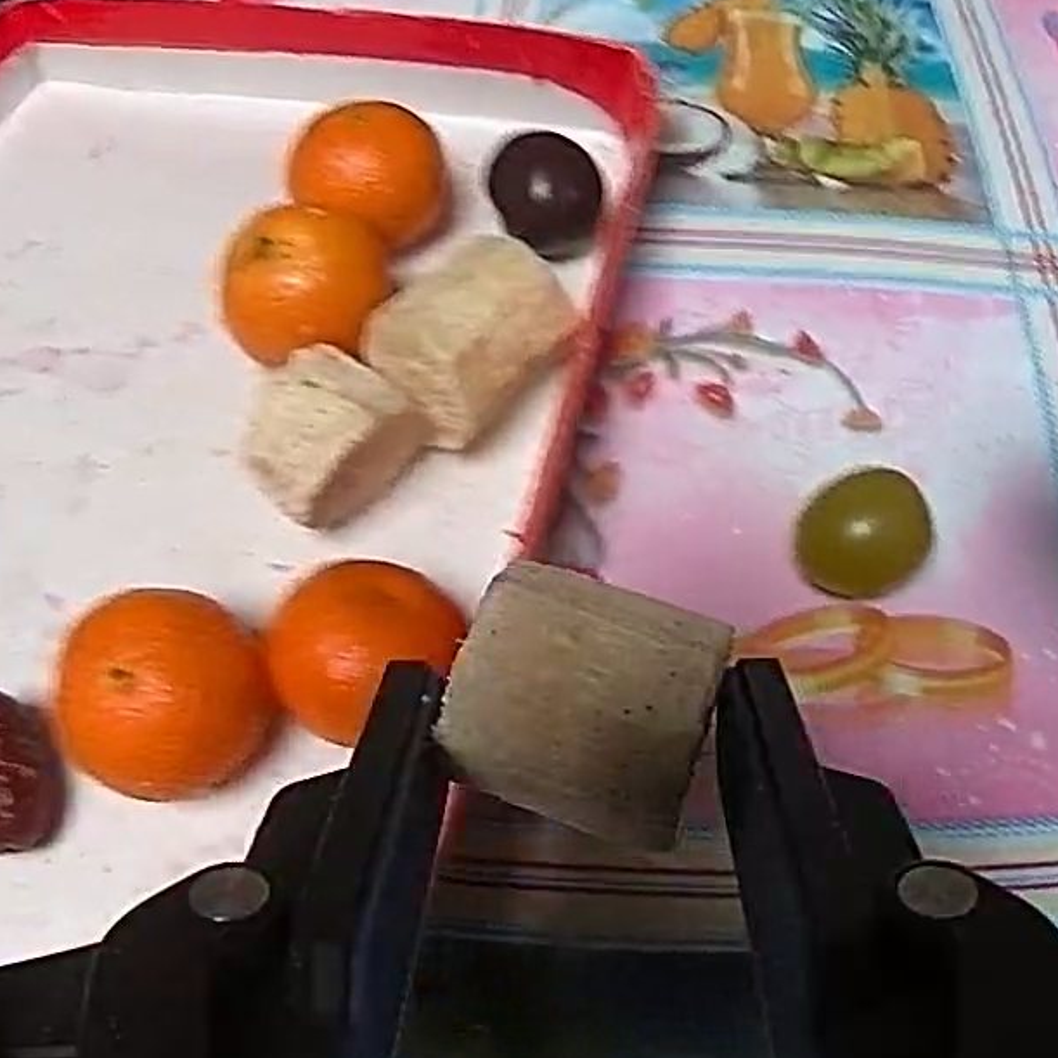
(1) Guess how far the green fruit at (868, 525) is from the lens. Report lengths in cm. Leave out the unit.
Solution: 18.9
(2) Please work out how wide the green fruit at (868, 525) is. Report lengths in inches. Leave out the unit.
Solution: 1.0
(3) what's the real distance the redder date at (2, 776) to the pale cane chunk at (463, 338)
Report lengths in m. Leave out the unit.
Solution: 0.115
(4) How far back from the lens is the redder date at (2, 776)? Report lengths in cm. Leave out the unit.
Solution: 15.4
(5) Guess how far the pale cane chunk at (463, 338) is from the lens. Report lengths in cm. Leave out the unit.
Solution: 19.8
